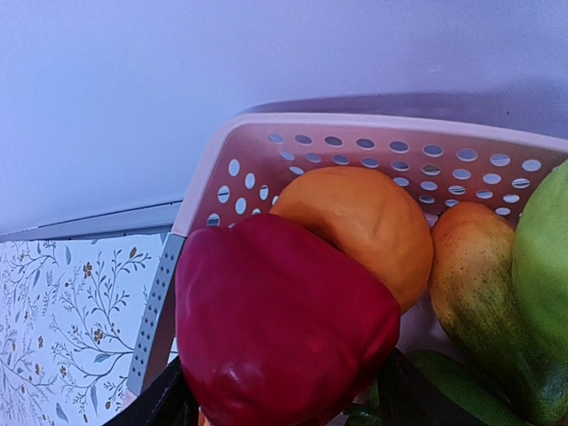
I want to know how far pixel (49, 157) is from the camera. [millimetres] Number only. 202
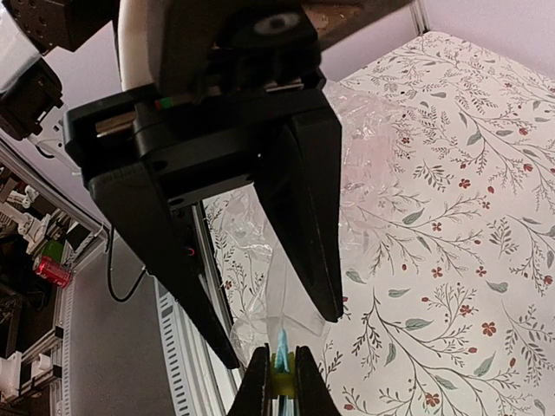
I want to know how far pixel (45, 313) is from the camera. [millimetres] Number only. 2265
